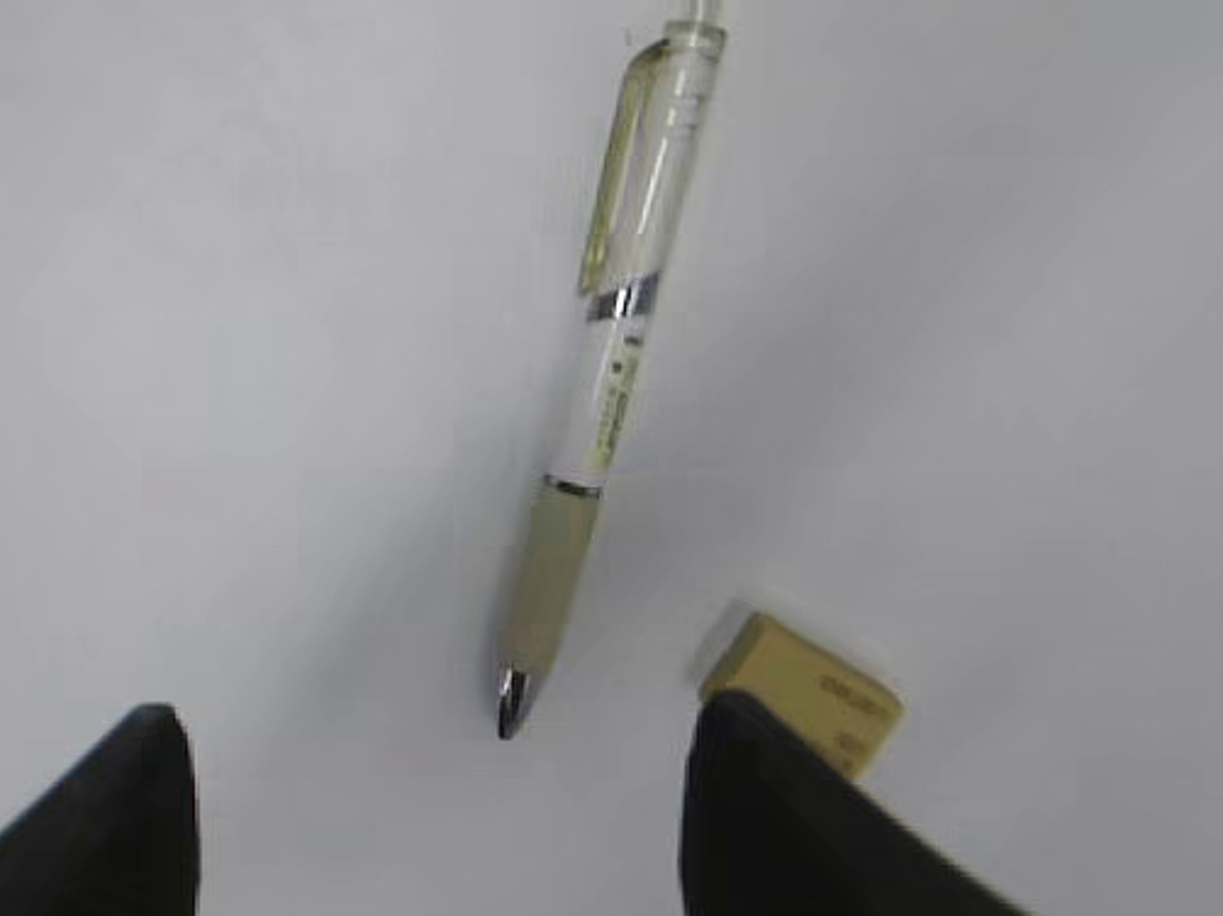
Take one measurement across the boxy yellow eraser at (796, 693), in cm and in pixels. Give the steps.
Real size ≈ 3.4 cm
Edge pixels: (726, 652), (881, 744)
Apparent size = √((881 - 726)² + (744 - 652)²) = 180 px
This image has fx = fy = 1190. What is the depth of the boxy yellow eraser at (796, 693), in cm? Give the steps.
Depth = focal length × real size / apparent size = 1190 × 3.4 / 180 = 22.5 cm
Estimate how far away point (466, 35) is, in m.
0.205
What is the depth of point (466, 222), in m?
0.213
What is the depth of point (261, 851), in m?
0.246
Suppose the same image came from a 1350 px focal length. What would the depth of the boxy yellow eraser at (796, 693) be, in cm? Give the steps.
Depth = focal length × real size / apparent size = 1350 × 3.4 / 180 = 25.5 cm
